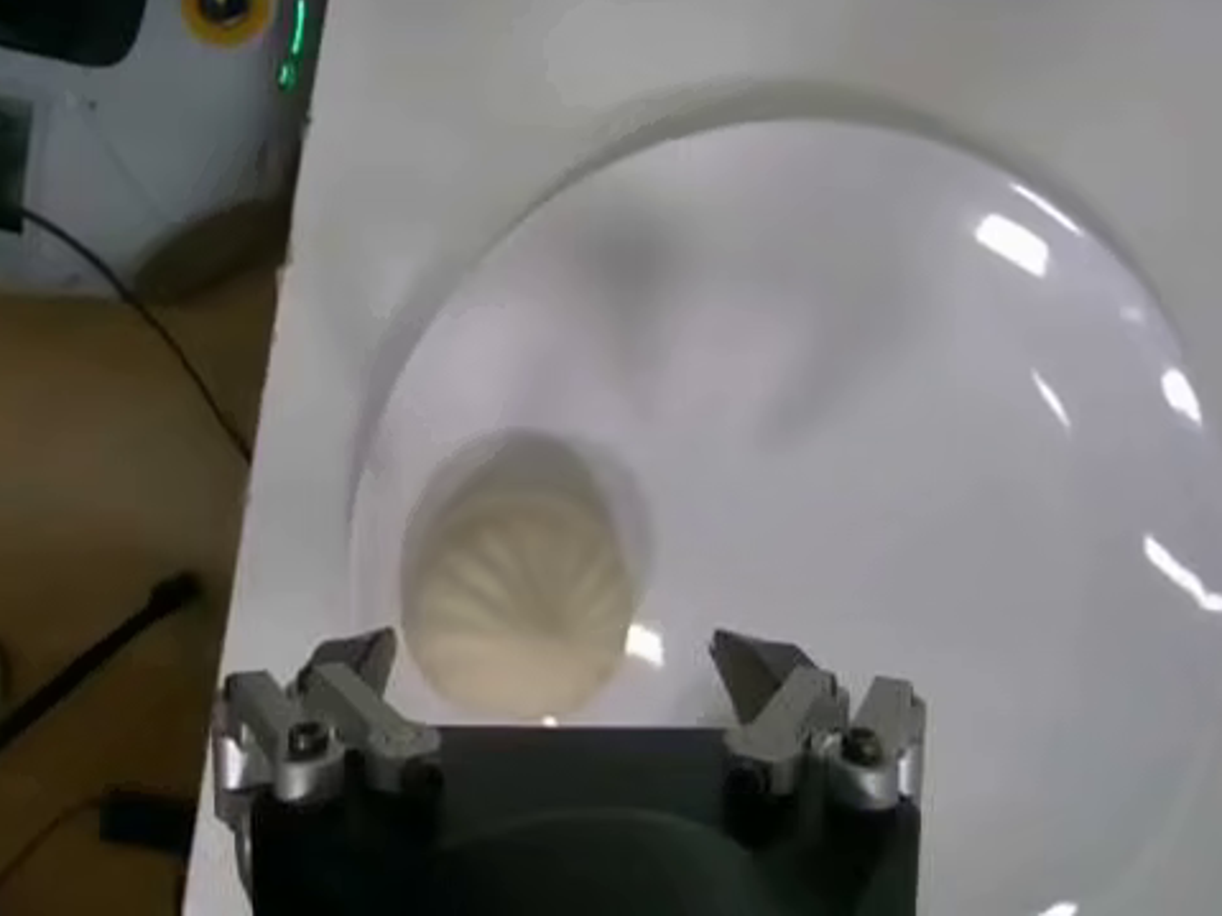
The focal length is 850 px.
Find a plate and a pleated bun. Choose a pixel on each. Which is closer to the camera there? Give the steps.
Plate: pixel (891, 412), depth ≈ 30.8 cm
Pleated bun: pixel (519, 595), depth ≈ 27.4 cm
Comparison: 27.4 < 30.8
Answer: pleated bun
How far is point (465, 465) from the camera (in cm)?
29.5
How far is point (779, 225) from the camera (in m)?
0.291
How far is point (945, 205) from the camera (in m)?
0.288
